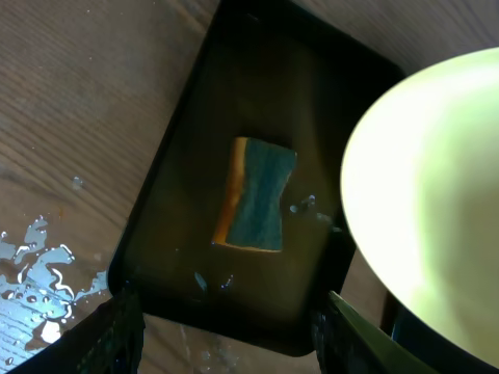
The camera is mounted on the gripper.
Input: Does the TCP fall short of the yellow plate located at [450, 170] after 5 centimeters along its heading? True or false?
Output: true
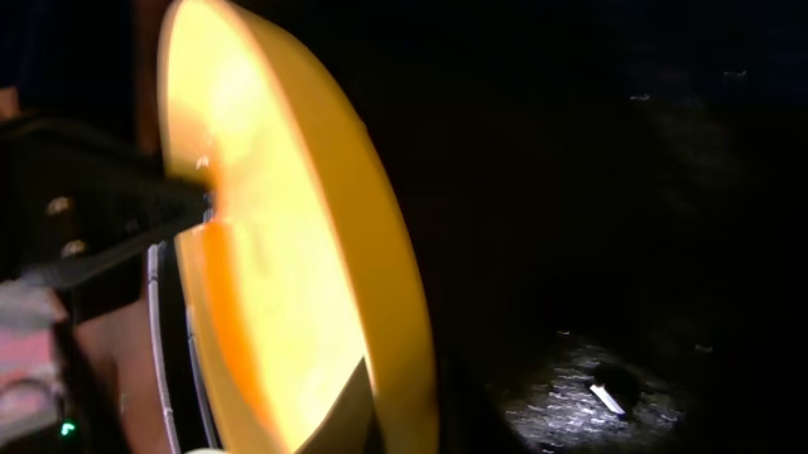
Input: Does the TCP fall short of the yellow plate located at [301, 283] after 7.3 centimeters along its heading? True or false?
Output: false
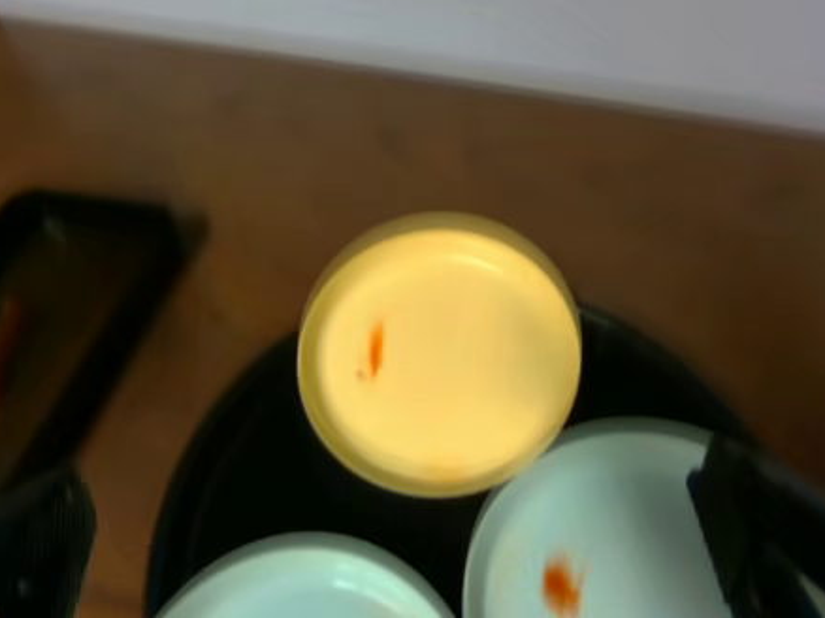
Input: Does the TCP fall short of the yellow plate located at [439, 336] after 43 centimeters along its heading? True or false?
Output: false
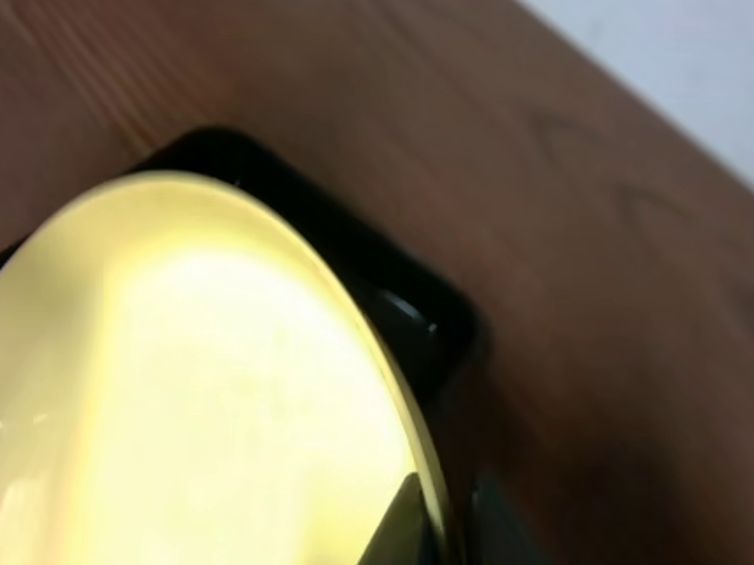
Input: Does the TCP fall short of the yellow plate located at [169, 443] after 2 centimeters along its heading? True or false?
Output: true
